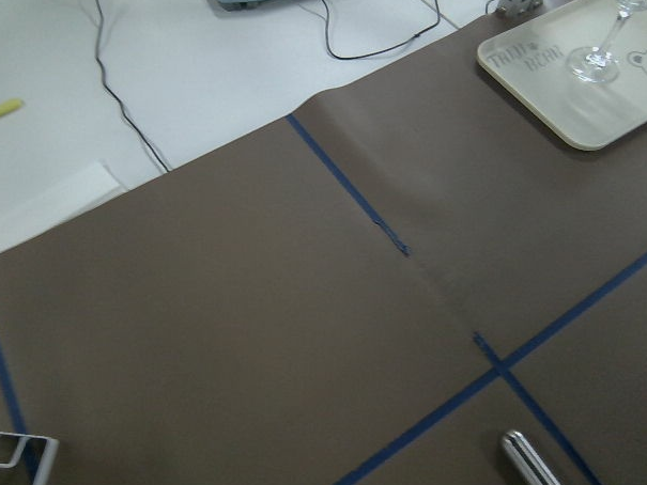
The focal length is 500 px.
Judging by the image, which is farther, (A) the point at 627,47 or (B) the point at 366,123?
(A) the point at 627,47

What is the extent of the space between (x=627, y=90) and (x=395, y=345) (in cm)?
47.5

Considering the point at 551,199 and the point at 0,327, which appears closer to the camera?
the point at 0,327

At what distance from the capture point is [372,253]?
54.1 cm

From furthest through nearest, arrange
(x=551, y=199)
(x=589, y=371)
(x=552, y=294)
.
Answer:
1. (x=551, y=199)
2. (x=552, y=294)
3. (x=589, y=371)

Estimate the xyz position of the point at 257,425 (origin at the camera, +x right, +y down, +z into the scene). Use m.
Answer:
(-0.061, 0.168, 0.454)

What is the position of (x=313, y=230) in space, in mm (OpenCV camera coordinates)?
(-11, -14, 555)

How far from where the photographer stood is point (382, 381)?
474mm

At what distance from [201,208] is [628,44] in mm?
629

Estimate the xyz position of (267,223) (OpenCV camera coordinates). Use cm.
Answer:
(-6.3, -2.1, 55.9)

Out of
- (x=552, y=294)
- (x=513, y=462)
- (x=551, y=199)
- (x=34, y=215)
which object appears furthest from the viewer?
(x=34, y=215)

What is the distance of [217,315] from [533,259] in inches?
13.38

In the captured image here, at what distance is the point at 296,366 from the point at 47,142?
487 millimetres

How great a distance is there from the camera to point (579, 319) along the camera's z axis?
50.4 cm

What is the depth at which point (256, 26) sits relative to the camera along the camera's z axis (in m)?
0.812

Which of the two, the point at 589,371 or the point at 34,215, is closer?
the point at 589,371

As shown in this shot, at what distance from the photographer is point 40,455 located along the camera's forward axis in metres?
0.439

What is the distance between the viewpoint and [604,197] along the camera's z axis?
578mm

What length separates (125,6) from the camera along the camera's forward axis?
83.8 centimetres

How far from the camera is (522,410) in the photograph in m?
0.461

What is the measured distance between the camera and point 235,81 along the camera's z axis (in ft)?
2.452

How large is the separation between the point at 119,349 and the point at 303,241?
21.7 cm

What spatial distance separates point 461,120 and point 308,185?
0.715 ft
